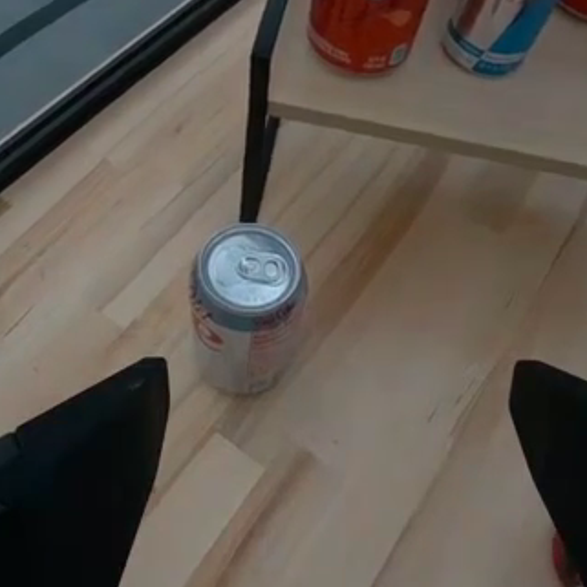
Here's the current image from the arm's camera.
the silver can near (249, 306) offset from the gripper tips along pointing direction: 0.187 m.
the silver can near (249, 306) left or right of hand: Left.
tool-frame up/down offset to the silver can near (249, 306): Down: 0.058 m.
